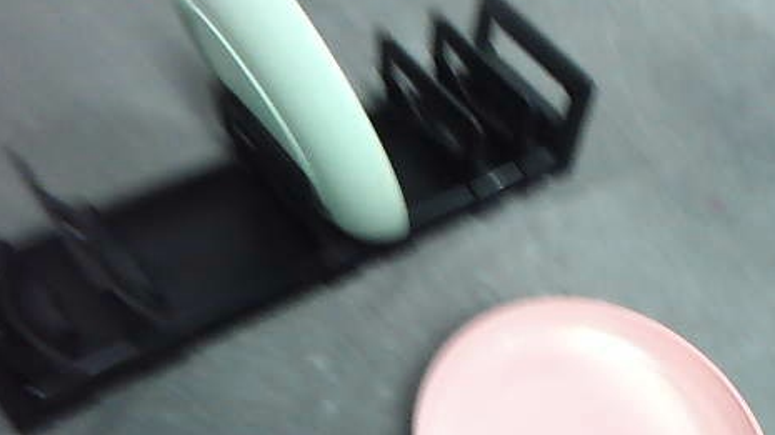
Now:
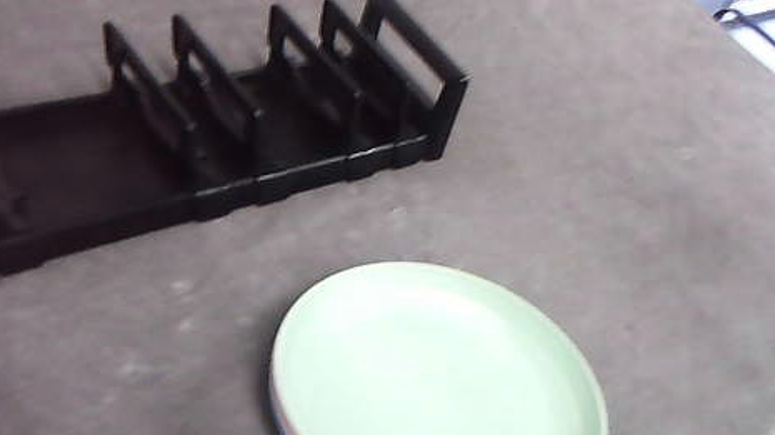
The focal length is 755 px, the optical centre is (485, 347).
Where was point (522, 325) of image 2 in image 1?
[682, 365]
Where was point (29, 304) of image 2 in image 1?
[177, 403]
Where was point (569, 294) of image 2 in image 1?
[729, 314]
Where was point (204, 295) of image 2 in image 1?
[343, 370]
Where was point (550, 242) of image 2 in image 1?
[701, 254]
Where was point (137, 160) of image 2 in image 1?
[263, 229]
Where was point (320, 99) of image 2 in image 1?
[438, 129]
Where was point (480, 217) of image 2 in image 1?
[620, 235]
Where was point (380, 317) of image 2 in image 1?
[525, 373]
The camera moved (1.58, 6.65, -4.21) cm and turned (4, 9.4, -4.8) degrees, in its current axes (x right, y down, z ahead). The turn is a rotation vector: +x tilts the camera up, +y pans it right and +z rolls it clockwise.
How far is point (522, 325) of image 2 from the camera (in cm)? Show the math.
Same point in image 1: (682, 365)
Lens distortion: small
With the camera's turn undone = (682, 365) rotated by (-4, -9.4, 4.8) degrees = (550, 428)
Parallax in y = 428 − 325 = 103 px
Pixels from centre = 428 − 347 = 81 px
Depth = (focal length × move down − pixels from centre × move ahead) ÷ parallax = (755 × 6.65 − 81 × (-4.21)) ÷ 103 = (5020.75 − (-341.01)) ÷ 103 = 5361.76 ÷ 103 = 52.1 cm
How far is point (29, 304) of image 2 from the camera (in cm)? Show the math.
Same point in image 1: (177, 403)
Lens distortion: small
With the camera's turn undone = (177, 403) rotated by (-4, -9.4, 4.8) degrees = (11, 430)
Parallax in y = 430 − 304 = 126 px
Pixels from centre = 430 − 347 = 83 px
Depth = (focal length × move down − pixels from centre × move ahead) ÷ parallax = (755 × 6.65 − 83 × (-4.21)) ÷ 126 = (5020.75 − (-349.43)) ÷ 126 = 5370.18 ÷ 126 = 42.6 cm
